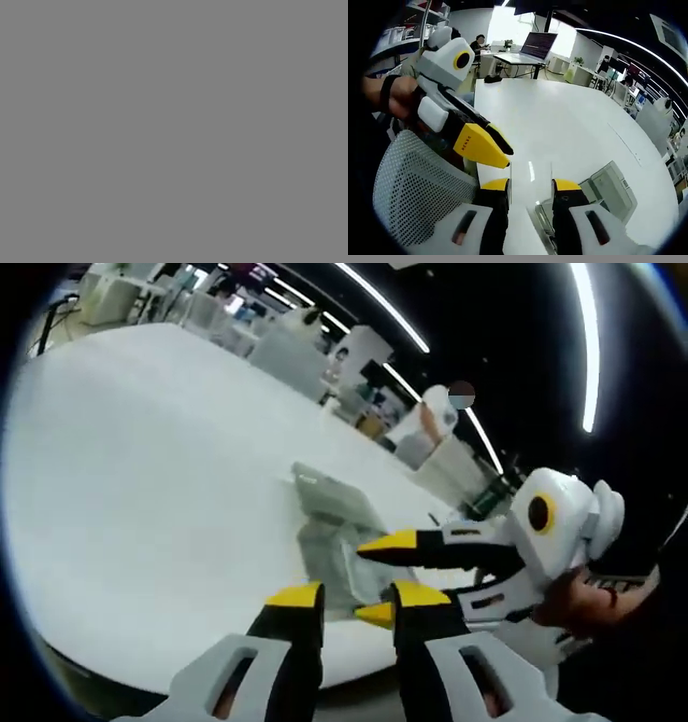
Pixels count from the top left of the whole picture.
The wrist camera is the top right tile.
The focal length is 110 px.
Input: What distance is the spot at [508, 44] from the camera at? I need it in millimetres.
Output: about 2079 mm
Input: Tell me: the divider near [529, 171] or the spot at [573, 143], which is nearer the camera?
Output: the divider near [529, 171]
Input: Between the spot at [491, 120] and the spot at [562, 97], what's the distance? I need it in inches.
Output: about 15.5 in
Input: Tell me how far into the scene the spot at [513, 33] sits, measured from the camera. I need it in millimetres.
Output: about 3001 mm
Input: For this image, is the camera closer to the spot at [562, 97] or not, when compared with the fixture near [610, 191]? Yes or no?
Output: no
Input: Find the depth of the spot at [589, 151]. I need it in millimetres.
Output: about 302 mm
